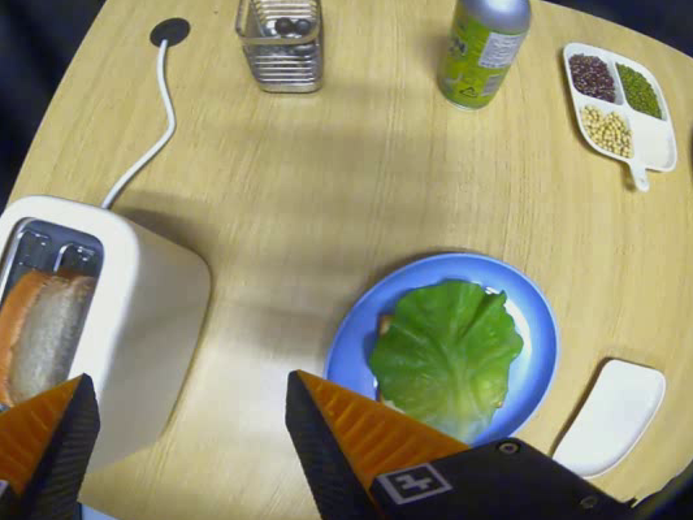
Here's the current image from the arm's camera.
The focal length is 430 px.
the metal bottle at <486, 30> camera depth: 273 millimeters
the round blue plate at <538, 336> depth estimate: 340 millimeters
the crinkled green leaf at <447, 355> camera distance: 330 millimeters
